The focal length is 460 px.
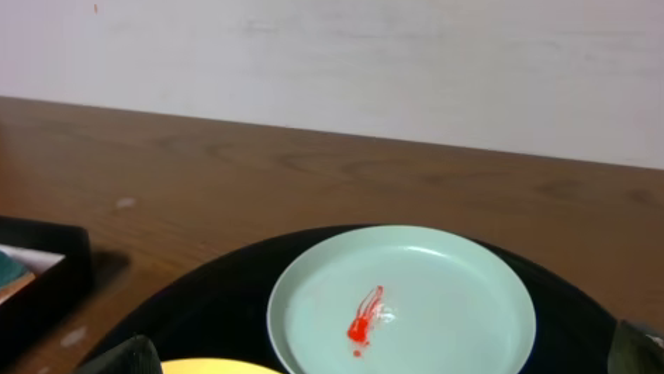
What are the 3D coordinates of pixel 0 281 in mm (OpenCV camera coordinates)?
(-251, 73, 366)

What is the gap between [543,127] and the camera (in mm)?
573

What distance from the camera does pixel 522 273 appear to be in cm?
36.9

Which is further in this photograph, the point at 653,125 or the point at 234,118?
the point at 234,118

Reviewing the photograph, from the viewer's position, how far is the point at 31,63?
0.85m

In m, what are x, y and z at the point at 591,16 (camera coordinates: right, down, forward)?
(0.299, -0.197, 0.503)

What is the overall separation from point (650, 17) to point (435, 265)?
0.39 m

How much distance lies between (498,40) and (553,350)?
0.39 meters

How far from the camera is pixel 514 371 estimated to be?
10.60 inches

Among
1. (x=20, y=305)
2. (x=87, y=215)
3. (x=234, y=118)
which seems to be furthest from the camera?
(x=234, y=118)

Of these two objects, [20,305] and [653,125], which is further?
[653,125]

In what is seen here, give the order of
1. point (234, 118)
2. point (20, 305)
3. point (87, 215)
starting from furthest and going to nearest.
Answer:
point (234, 118), point (87, 215), point (20, 305)

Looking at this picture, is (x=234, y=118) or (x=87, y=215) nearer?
(x=87, y=215)

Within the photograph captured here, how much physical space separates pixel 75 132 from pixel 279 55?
340mm

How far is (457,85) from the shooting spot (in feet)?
1.92

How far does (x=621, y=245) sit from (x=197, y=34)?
0.61 m

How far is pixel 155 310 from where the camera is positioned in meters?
0.35

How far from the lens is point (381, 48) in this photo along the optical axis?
0.59 m

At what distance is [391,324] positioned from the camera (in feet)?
1.05

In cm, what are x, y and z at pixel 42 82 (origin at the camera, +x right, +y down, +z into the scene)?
(-51.5, -18.7, 86.5)

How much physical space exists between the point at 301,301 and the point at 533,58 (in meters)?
0.41

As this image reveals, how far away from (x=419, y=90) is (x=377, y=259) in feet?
0.99

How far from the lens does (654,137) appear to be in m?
0.53
